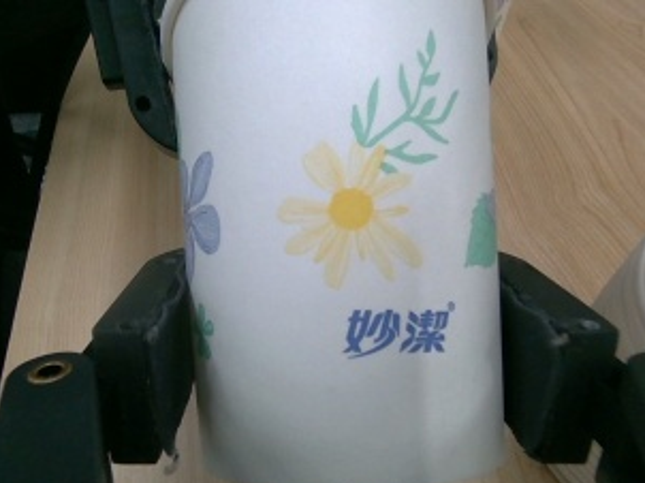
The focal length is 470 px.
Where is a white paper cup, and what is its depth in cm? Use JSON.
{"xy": [334, 90], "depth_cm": 7.0}
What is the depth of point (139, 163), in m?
0.306
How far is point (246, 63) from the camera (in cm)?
7.3
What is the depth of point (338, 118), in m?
0.071
